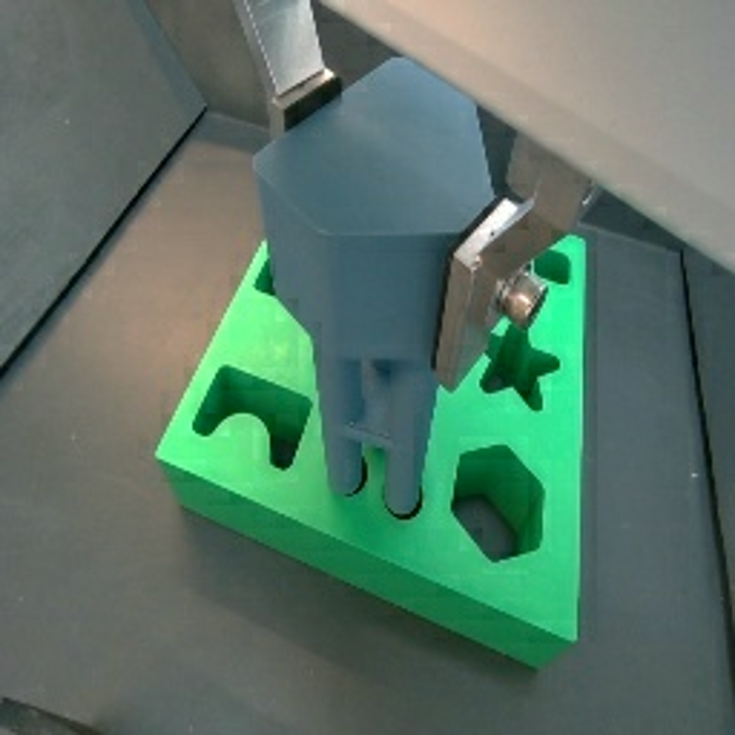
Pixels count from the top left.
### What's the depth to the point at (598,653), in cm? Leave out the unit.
25.6

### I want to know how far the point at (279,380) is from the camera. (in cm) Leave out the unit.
27.2

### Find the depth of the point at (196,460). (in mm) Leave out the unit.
246

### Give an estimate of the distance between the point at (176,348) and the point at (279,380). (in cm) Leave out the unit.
11.7

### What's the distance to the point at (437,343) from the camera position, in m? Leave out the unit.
0.136

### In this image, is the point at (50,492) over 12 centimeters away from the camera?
Yes

